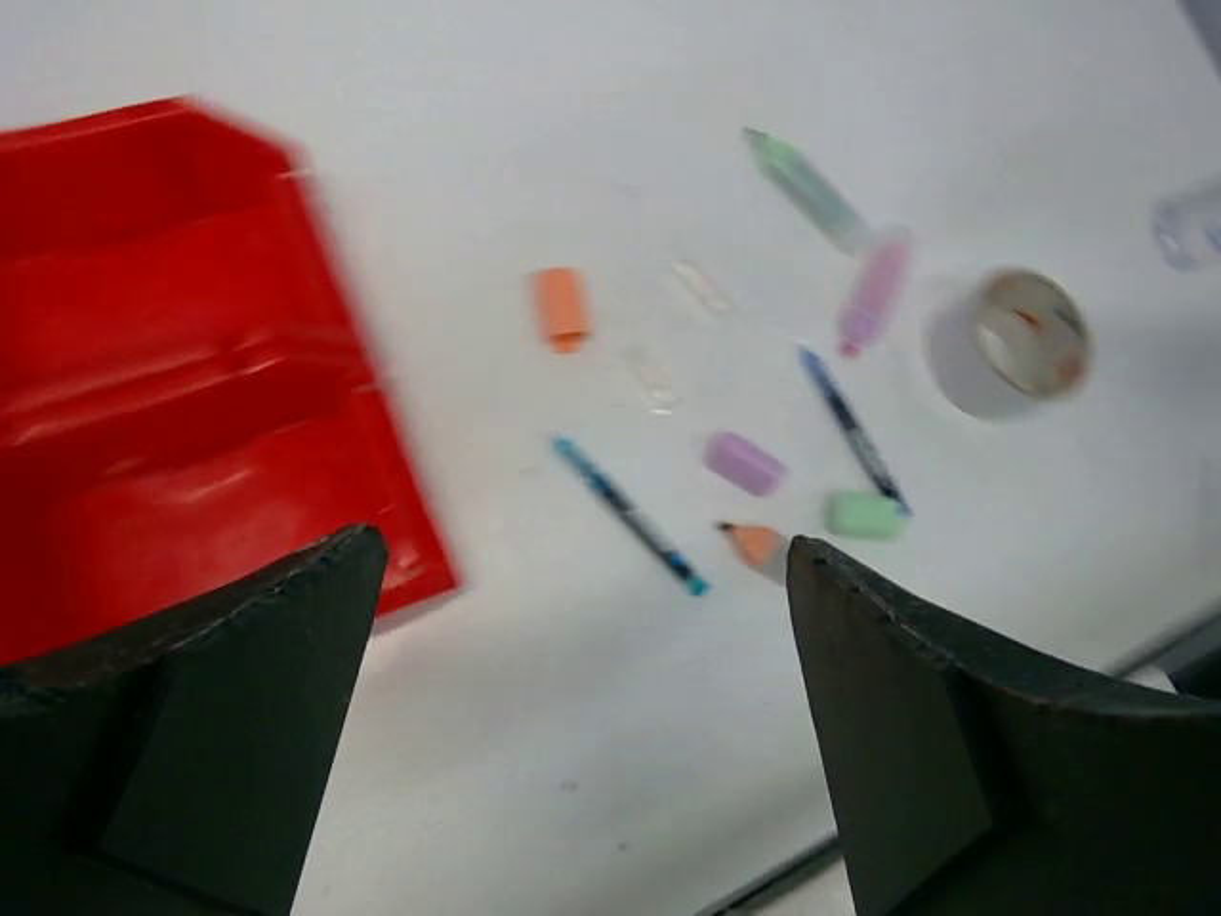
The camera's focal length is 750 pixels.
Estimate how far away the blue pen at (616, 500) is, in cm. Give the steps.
Real size ≈ 11.6 cm
Edges: (557, 437), (703, 593)
Size in pixels = √((703 − 557)² + (593 − 437)²) = 214 px
Distance = focal length × real size / size in pixels = 750 × 11.6 / 214 = 40.7 cm
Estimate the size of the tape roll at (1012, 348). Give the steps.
Real size ≈ 9.5 cm
Edges: (933, 375), (1081, 313)
Size in pixels = √((1081 − 933)² + (375 − 313)²) = 160 px
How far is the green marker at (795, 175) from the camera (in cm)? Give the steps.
Real size ≈ 10.7 cm
Edges: (750, 128), (864, 247)
Size in pixels = √((864 − 750)² + (247 − 128)²) = 165 px
Distance = focal length × real size / size in pixels = 750 × 10.7 / 165 = 48.6 cm
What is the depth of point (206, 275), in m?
0.382
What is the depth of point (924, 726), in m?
0.084
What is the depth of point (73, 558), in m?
0.338
